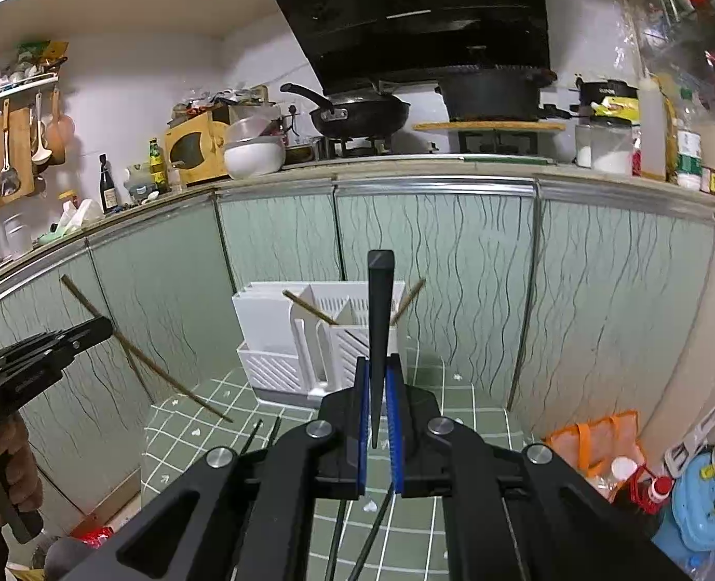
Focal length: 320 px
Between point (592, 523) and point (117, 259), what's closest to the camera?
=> point (592, 523)
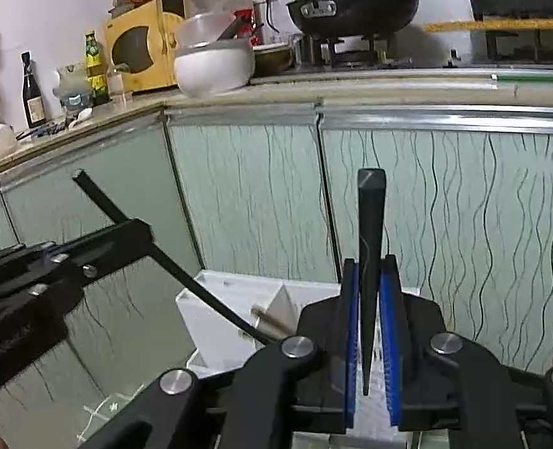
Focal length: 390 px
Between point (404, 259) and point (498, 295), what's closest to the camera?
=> point (498, 295)
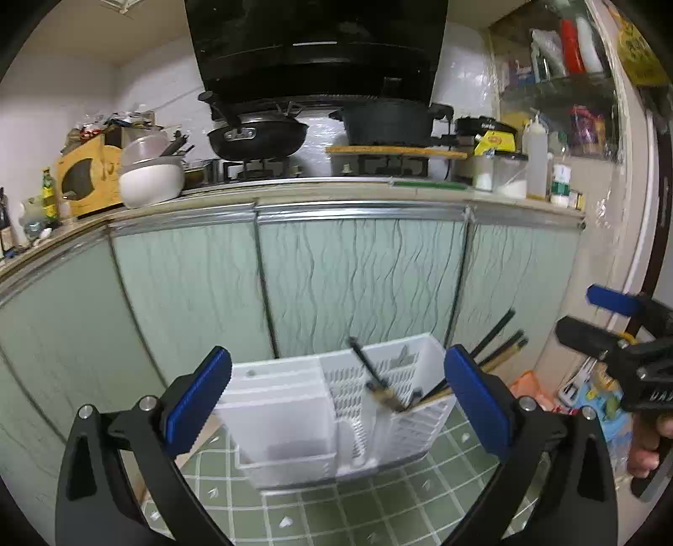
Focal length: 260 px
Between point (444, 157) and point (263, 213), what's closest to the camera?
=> point (263, 213)
